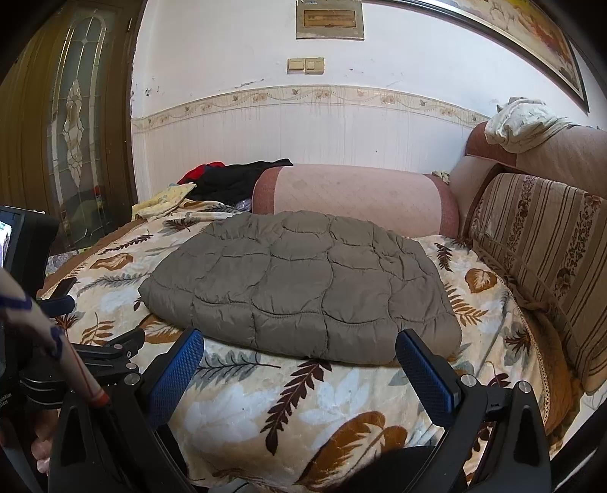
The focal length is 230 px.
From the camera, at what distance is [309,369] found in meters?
0.30

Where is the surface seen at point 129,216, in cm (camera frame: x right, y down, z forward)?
(-103.5, -27.4, 112.2)

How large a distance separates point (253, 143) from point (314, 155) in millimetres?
301

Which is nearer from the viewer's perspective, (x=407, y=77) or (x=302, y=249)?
(x=302, y=249)

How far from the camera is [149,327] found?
13.09 inches

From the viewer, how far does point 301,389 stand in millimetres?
269

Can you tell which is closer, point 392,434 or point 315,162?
point 392,434

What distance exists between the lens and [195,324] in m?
0.31

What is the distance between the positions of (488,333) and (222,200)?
967 millimetres

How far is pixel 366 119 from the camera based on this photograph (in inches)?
34.53

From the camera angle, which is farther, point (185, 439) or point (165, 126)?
point (165, 126)

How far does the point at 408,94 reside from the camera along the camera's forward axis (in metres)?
0.78

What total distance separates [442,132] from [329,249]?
3.142 ft

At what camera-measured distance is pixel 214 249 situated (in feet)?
1.38

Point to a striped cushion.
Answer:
(538, 258)

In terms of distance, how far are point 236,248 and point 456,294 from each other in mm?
480

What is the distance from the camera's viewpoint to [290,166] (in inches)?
35.33

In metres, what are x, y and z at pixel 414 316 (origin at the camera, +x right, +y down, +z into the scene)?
(0.161, 0.077, 0.292)
